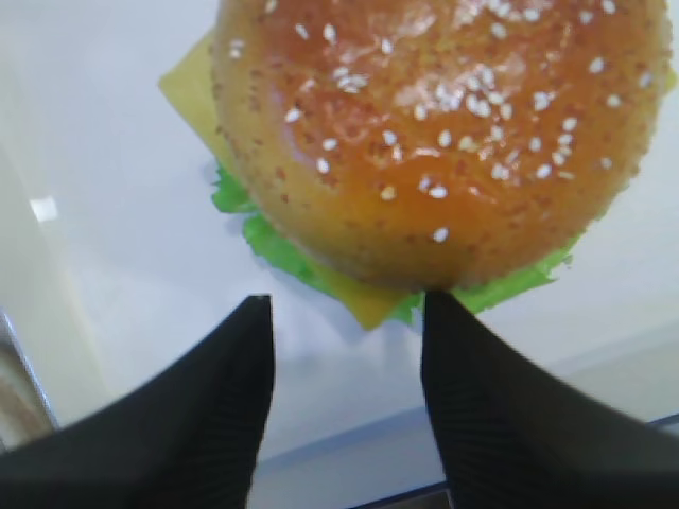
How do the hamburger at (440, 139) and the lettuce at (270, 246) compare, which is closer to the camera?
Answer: the hamburger
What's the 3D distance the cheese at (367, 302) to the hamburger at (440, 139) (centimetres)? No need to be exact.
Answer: about 7 centimetres
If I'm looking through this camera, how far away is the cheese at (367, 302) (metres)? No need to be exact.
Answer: about 0.15 metres
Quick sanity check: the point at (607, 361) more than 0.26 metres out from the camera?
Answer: nope
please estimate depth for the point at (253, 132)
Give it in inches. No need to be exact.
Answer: about 4 inches
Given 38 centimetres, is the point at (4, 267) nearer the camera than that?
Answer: yep
